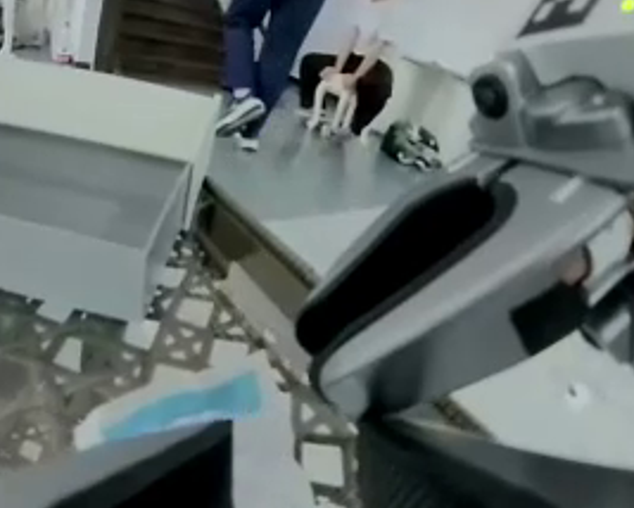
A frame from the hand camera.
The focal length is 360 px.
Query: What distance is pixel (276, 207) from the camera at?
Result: 131.1 cm
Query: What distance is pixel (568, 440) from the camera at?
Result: 120.9 cm
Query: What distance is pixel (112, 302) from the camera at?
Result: 18.9 cm
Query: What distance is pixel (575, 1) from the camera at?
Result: 9.3 cm
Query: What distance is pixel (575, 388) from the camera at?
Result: 149.3 cm
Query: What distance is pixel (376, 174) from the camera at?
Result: 213.6 cm
